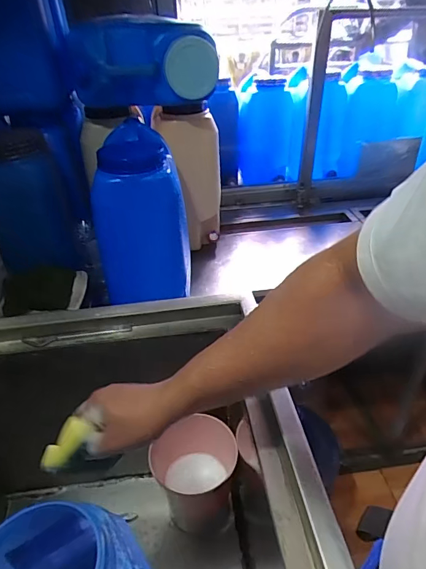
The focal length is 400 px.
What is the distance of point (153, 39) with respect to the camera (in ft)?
3.020

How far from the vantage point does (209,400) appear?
0.393 m

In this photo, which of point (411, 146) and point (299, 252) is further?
point (411, 146)

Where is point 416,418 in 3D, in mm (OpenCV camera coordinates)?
(754, 497, 1498)

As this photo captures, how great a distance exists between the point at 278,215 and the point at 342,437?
0.861 m

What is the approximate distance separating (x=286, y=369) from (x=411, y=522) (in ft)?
0.496

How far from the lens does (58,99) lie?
40.93 inches

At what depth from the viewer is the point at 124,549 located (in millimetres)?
394

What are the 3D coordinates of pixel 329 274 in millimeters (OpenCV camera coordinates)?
(100, -9, 346)

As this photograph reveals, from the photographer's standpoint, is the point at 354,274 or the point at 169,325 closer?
the point at 354,274

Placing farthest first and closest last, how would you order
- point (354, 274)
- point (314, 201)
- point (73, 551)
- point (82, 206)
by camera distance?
point (314, 201) → point (82, 206) → point (73, 551) → point (354, 274)

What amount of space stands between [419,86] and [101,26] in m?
1.253

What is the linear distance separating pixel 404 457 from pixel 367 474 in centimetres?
20.9

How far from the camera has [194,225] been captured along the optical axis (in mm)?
1247

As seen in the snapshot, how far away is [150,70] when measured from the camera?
0.931m

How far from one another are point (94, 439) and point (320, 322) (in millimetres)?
257

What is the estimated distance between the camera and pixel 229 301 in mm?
662

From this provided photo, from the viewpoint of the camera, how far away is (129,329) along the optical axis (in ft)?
2.139

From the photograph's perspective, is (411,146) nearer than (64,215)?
No

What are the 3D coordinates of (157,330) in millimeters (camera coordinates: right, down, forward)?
(-90, 74, 652)

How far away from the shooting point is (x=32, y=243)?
917mm

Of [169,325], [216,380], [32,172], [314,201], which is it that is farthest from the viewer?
[314,201]

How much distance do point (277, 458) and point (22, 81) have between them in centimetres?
101.0
